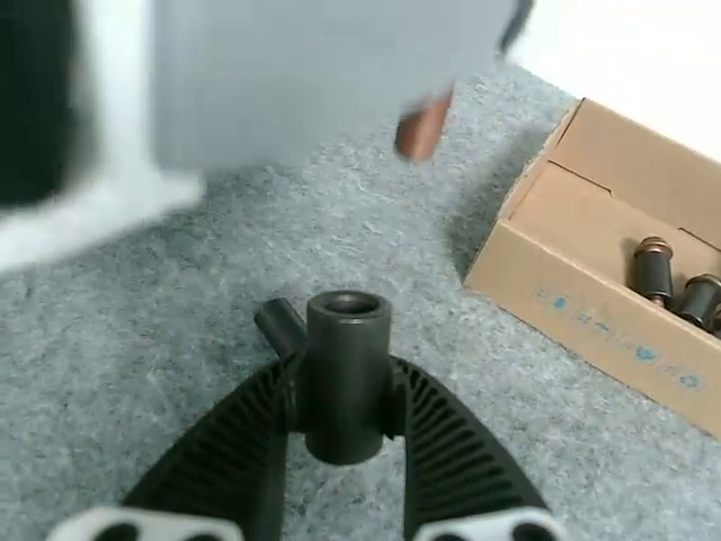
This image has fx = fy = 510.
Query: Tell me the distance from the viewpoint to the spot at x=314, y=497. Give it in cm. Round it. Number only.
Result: 19
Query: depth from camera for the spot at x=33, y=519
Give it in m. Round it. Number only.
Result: 0.17
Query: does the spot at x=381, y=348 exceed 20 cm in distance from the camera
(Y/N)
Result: N
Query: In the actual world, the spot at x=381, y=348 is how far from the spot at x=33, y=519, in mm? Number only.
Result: 147
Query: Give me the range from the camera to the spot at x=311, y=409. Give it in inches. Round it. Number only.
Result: 4
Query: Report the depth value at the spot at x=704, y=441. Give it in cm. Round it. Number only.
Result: 24
